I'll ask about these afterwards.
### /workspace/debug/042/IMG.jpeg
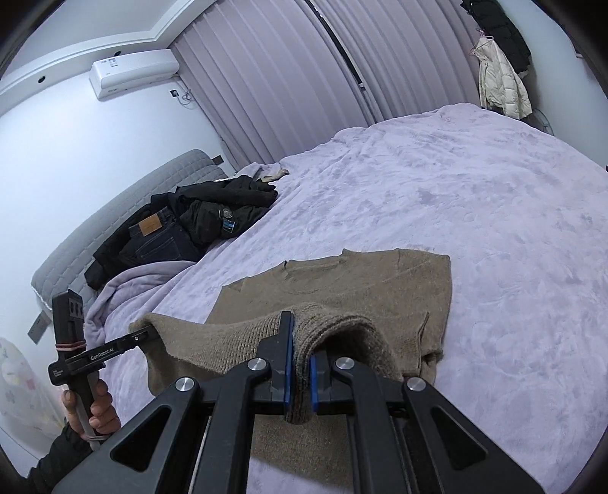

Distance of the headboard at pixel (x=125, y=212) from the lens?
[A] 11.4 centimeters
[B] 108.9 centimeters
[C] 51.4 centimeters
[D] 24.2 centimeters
[B] 108.9 centimeters
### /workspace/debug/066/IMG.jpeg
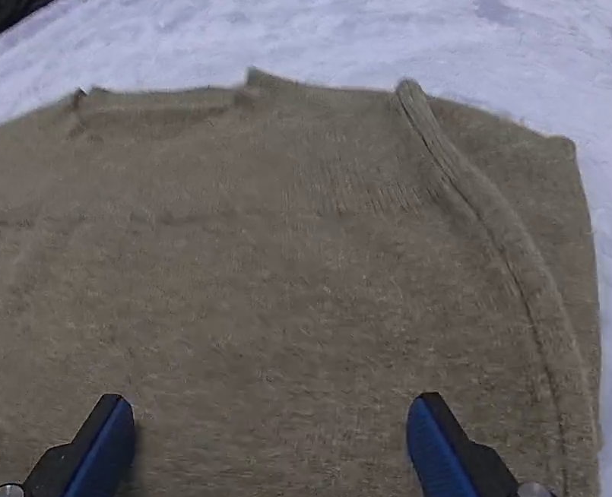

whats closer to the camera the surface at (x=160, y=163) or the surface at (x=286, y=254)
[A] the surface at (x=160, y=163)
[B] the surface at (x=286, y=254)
[B] the surface at (x=286, y=254)
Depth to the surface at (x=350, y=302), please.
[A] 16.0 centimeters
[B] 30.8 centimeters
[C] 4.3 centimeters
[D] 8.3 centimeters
[A] 16.0 centimeters
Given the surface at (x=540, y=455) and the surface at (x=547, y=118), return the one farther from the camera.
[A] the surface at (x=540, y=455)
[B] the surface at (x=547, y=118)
[B] the surface at (x=547, y=118)
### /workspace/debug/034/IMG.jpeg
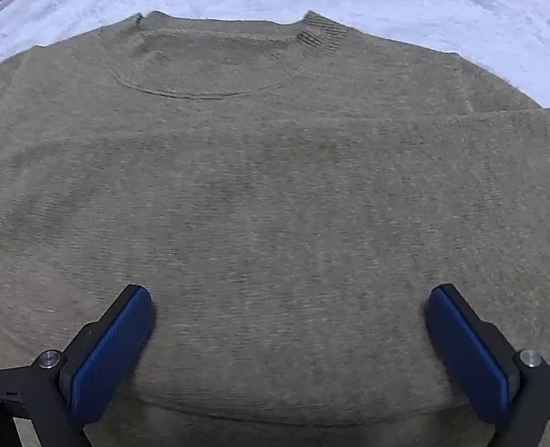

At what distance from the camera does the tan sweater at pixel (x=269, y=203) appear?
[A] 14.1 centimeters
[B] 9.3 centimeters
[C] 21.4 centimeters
[A] 14.1 centimeters
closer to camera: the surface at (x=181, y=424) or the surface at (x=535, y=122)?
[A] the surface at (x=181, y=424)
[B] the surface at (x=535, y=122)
[A] the surface at (x=181, y=424)
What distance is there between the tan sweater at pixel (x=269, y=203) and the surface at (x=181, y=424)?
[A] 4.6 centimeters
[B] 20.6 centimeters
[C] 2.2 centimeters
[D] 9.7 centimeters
[D] 9.7 centimeters
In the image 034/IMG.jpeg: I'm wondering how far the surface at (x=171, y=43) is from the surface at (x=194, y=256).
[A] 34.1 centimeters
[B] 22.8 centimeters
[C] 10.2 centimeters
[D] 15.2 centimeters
[D] 15.2 centimeters
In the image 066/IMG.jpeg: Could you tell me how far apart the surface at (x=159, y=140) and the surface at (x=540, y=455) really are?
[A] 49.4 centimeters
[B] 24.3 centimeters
[B] 24.3 centimeters
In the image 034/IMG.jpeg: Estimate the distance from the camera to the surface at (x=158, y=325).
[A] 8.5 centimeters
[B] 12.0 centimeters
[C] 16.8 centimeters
[B] 12.0 centimeters
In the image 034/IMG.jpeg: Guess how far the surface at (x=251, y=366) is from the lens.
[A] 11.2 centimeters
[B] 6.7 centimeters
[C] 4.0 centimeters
[A] 11.2 centimeters
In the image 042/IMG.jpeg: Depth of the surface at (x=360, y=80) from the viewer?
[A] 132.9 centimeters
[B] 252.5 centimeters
[A] 132.9 centimeters
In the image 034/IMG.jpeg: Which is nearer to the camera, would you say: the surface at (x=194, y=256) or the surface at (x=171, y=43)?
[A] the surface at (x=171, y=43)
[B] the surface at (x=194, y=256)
[B] the surface at (x=194, y=256)
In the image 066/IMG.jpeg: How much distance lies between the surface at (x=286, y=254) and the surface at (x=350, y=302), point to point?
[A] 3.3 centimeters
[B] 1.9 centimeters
[A] 3.3 centimeters
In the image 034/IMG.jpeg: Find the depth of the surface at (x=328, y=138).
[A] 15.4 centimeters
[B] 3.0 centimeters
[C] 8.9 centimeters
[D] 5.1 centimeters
[A] 15.4 centimeters
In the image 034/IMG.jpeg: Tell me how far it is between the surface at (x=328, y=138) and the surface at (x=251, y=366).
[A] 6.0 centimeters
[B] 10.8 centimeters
[B] 10.8 centimeters
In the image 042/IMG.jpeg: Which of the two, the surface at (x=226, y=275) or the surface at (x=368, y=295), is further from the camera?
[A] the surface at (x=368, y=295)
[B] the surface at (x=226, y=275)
[B] the surface at (x=226, y=275)
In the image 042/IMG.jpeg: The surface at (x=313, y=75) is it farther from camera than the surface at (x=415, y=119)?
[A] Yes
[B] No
[A] Yes
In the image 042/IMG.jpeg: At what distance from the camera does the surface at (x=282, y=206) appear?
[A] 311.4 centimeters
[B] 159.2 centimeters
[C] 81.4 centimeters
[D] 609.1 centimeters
[C] 81.4 centimeters
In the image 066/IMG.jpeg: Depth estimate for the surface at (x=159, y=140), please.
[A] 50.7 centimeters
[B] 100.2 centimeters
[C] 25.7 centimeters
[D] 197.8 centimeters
[C] 25.7 centimeters
